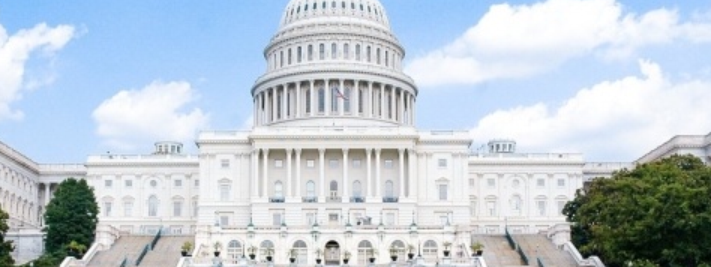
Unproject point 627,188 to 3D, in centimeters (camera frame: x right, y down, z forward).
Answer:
(1629, 327, 7230)

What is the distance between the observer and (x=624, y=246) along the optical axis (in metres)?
68.3

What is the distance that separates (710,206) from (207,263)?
32407mm

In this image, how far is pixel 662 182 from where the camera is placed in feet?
222

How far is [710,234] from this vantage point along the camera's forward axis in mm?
63045

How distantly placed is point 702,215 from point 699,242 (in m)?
2.01

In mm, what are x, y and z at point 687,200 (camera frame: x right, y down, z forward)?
(17426, 3491, 63448)

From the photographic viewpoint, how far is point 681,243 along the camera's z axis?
63.4 metres

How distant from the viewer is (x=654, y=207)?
210ft

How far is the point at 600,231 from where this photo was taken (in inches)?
2984

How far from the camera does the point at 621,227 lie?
68.4 m

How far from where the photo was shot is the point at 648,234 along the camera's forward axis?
213 feet

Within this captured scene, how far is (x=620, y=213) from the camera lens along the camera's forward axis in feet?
229

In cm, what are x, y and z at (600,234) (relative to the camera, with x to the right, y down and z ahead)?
(1544, 637, 7610)
